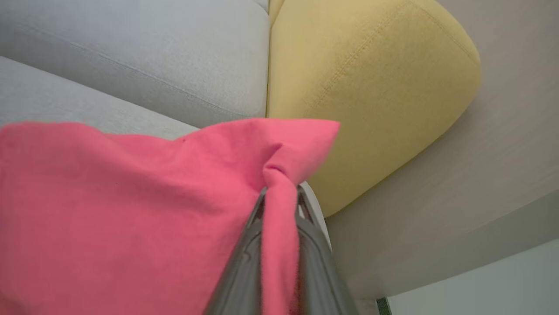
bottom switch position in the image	Not in frame
yellow backrest pixel	(363, 87)
